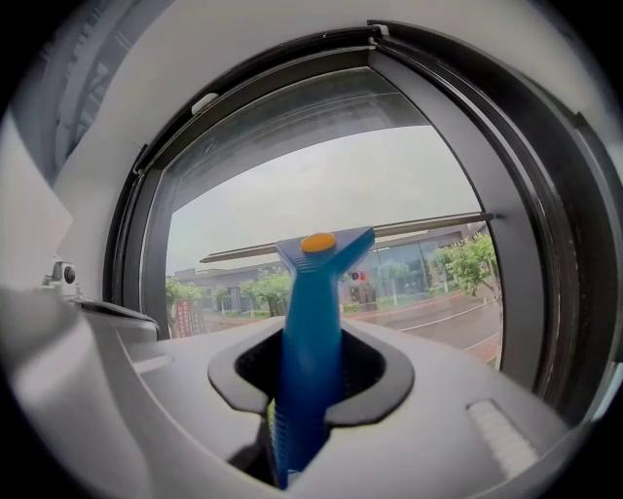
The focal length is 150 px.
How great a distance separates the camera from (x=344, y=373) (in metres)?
0.065

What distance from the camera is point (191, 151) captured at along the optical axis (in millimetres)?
331

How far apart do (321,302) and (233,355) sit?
5.2 centimetres

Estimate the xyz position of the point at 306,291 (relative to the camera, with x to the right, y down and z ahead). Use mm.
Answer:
(-6, 28, 86)

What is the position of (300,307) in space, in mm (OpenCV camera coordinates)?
(-9, 35, 81)

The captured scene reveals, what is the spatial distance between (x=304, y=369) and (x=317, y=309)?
32mm

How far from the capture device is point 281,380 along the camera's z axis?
6.1cm

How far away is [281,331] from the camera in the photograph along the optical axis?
78 mm

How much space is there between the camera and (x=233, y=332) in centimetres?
7.0

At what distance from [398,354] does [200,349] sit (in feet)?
0.297

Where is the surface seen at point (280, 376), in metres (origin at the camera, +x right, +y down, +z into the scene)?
(-0.019, 0.071, 0.063)

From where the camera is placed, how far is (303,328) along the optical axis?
7.3 cm

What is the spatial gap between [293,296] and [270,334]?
26mm

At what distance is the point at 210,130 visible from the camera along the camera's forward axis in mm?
312

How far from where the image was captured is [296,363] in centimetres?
6.3

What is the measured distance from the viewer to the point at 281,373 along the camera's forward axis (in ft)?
0.208

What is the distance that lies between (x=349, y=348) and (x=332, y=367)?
1.4cm
